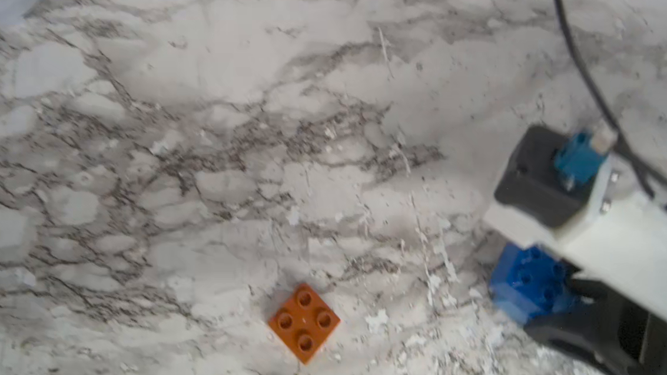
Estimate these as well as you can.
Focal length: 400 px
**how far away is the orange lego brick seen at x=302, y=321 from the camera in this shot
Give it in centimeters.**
Roughly 23 cm from the viewpoint.

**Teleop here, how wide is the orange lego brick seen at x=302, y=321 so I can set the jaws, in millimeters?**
About 30 mm across.

